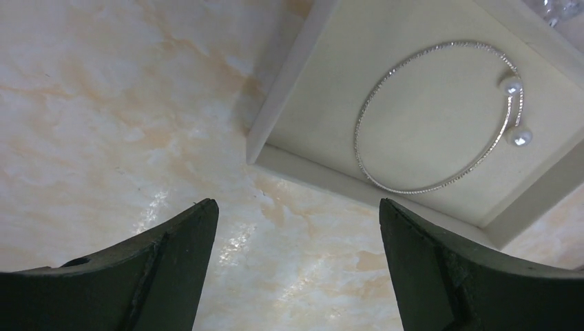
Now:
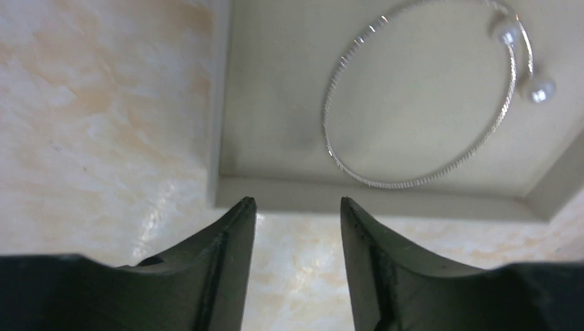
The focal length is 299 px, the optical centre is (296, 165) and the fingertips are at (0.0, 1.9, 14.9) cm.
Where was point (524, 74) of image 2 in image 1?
[512, 122]
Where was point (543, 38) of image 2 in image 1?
[532, 96]
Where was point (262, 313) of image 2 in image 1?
[263, 317]
